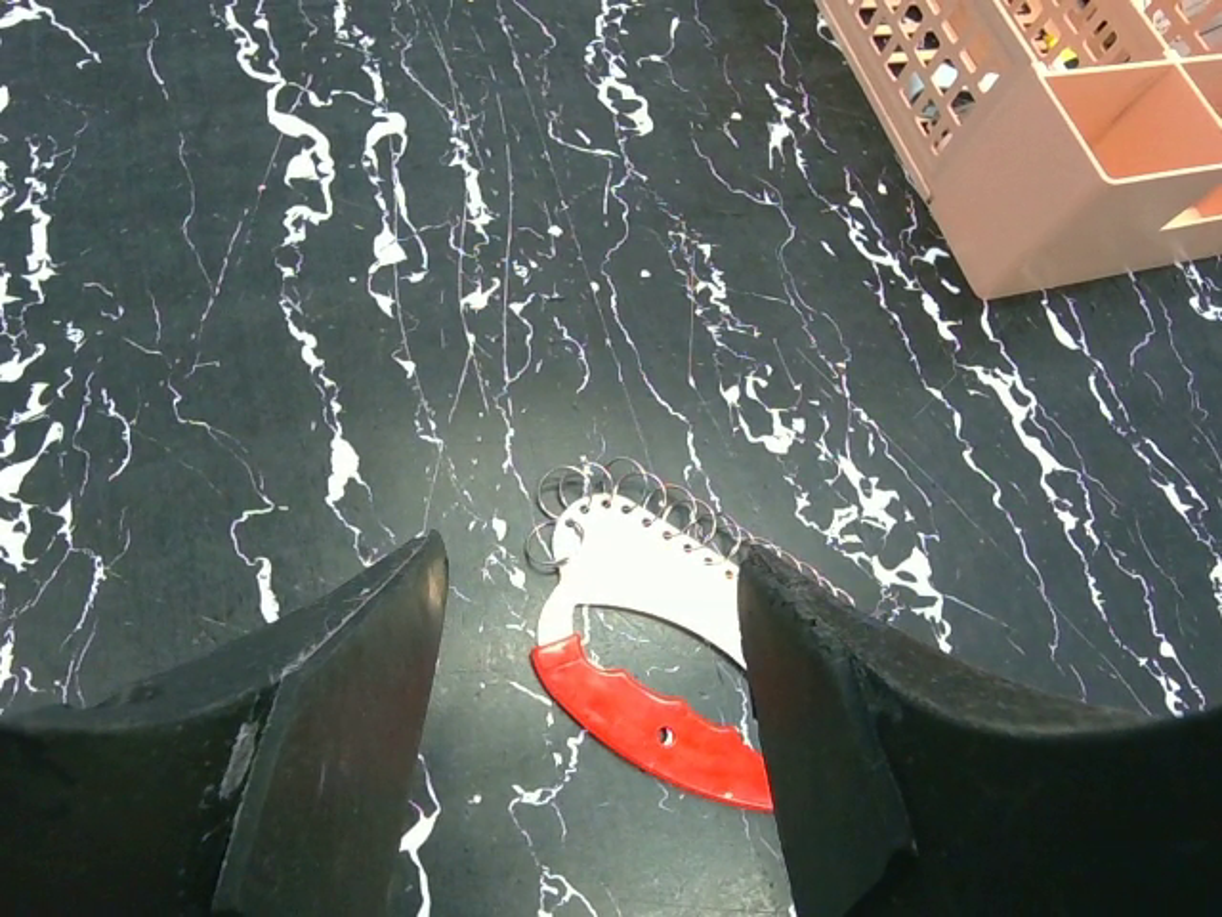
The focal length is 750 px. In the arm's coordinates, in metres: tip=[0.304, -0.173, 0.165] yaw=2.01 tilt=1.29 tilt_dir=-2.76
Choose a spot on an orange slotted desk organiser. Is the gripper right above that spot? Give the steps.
Orange slotted desk organiser: at (1054, 125)
Going straight down, the gripper lands at: (521, 670)
Offset right in the image ≈ 0.218 m
Offset up in the image ≈ 0.228 m
Image right, in the arm's axes = (cos(yaw), sin(yaw)) = (cos(2.01), sin(2.01)) = (-0.425, 0.905)
Image up, in the arm's axes = (-sin(yaw), cos(yaw)) = (-0.905, -0.425)
Move = offset right × image right + offset up × image up = 0.218 × (-0.425, 0.905) + 0.228 × (-0.905, -0.425) = (-0.299, 0.100) m
Goal = tip + move = (0.304, -0.173) + (-0.299, 0.100) = (0.005, -0.073) m
Length of the move = √((-0.299)² + 0.100²) = 0.315 m
Lined up (within 0.02 m)? 0.315 ≥ 0.02, so no
